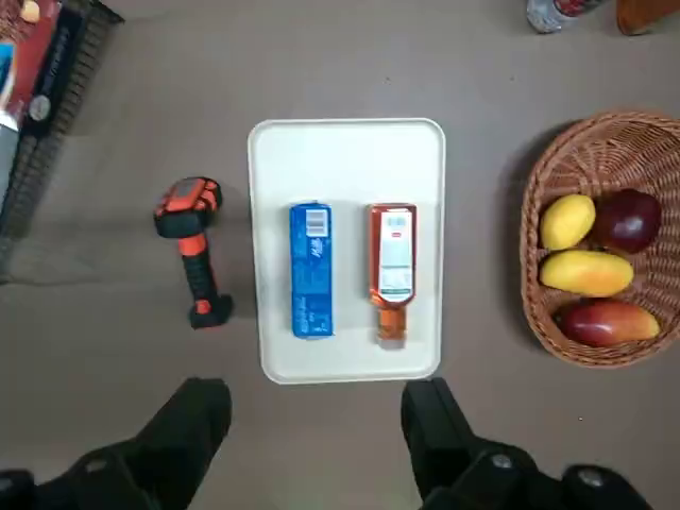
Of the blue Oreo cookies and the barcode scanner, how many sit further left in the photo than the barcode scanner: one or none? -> none
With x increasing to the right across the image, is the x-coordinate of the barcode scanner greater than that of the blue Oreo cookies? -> no
